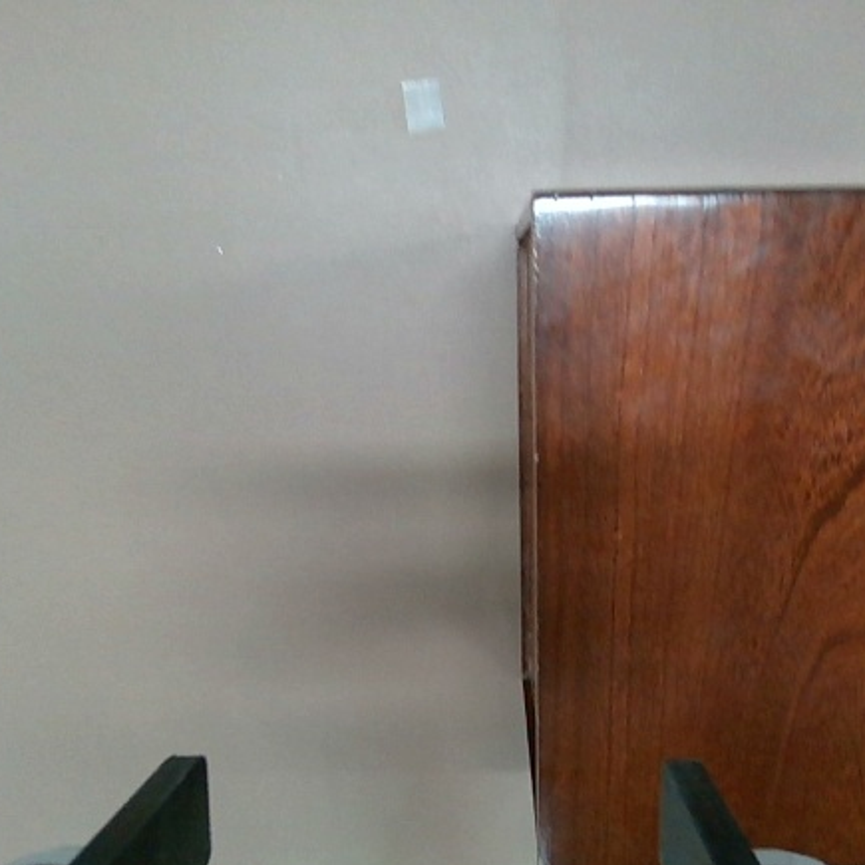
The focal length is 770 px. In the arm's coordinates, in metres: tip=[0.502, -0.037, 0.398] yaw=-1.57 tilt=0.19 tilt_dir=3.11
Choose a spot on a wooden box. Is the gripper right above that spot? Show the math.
Wooden box: at (808, 408)
Where the gripper would land: (473, 415)
Offset right in the picture: about 0.153 m
Offset up in the picture: about 0.042 m
Picture right, in the arm's axes = (cos(yaw), sin(yaw)) = (cos(-1.57), sin(-1.57)) = (0.001, -1.000)
Picture up, in the arm's axes = (-sin(yaw), cos(yaw)) = (1.000, 0.001)
Move = offset right * picture right + offset up * picture up = 0.153 * (0.001, -1.000) + 0.042 * (1.000, 0.001) = (0.042, -0.153) m
New position = tip + move = (0.502, -0.037) + (0.042, -0.153) = (0.544, -0.190) m
Length of the move = sqrt(0.042^2 + (-0.153)^2) = 0.159 m
Lined up (within 0.02 m)? 0.159 >= 0.02, so no
